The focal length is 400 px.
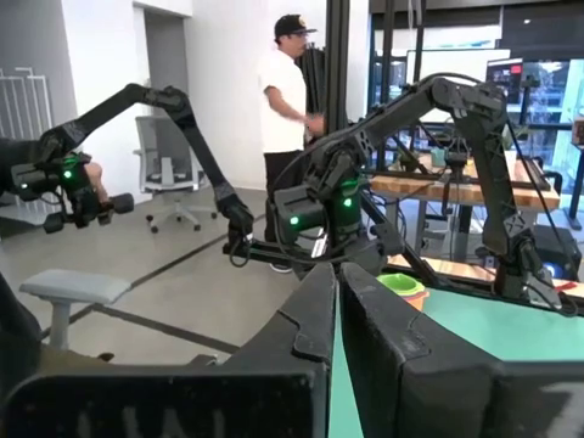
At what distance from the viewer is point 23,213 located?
403.3 centimetres

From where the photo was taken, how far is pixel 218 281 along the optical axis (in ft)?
9.11

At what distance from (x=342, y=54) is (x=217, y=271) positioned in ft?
7.76

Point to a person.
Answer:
[284, 110]

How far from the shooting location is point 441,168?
198.0 cm

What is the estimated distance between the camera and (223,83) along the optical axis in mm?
4649

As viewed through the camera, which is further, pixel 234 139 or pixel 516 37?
pixel 234 139

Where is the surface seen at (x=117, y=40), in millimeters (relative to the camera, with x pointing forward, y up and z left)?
(3899, 1746, 1705)

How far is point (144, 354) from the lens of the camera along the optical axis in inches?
79.07

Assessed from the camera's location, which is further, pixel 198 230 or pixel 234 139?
pixel 234 139

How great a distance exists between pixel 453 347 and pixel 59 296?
828 millimetres

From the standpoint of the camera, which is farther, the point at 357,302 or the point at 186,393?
the point at 357,302

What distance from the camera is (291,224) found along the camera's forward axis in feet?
1.80

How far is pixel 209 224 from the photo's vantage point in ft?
12.78

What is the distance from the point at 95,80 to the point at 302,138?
2515mm

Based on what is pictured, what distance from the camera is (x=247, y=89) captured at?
4.58m

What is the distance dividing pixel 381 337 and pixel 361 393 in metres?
0.02

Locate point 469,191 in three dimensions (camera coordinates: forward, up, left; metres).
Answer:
(1.660, 0.118, -0.760)
